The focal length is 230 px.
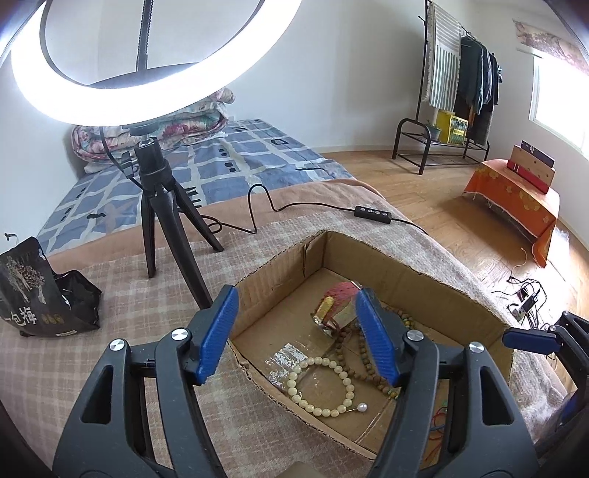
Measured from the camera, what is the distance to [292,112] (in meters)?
1.437

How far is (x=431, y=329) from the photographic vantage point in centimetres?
20.9

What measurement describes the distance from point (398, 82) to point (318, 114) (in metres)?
0.877

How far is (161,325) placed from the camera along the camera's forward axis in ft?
0.703

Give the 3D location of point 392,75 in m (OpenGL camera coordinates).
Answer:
(0.839, 1.343, -1.474)

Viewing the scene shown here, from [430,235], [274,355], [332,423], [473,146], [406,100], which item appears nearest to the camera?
[332,423]

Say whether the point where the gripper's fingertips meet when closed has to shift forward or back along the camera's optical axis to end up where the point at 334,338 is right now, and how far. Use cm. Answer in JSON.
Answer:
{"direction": "forward", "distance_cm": 8.1}

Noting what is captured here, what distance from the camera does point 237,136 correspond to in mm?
939

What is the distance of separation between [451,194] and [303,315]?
1.533 metres

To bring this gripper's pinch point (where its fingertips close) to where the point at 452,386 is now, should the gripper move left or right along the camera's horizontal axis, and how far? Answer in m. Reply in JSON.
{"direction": "right", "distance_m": 0.058}

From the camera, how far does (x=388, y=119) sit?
1.744 m

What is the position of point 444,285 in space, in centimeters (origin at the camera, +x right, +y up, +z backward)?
(15.3, -5.5, -19.2)

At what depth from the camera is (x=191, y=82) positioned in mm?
132

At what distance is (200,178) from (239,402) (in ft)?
1.796

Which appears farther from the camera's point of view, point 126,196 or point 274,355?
point 126,196

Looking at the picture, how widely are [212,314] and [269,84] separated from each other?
1.539 meters

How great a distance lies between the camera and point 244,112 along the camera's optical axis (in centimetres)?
131.1

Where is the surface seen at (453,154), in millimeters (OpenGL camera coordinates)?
(1921, 939, -2146)

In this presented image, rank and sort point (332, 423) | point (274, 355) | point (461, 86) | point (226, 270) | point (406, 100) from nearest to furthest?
1. point (332, 423)
2. point (274, 355)
3. point (226, 270)
4. point (461, 86)
5. point (406, 100)

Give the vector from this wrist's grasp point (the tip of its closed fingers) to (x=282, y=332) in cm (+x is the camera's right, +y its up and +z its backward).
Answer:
(-1.3, -6.9, -8.6)

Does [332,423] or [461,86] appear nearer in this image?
[332,423]

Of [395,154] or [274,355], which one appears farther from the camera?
[395,154]

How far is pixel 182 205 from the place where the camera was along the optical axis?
22.5cm

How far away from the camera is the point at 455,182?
57.60 inches

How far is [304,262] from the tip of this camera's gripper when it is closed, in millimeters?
130

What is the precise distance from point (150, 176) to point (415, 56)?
2356 mm

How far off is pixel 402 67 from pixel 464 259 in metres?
1.717
